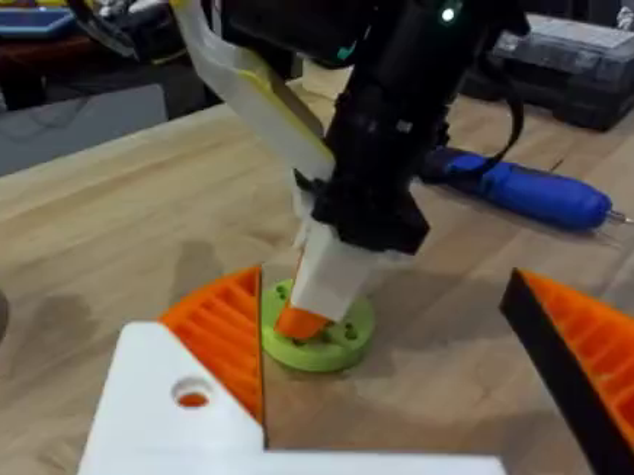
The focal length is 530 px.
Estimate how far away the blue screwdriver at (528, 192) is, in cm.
51.8
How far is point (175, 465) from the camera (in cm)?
9.9
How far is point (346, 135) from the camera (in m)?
0.286
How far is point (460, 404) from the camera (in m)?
0.356
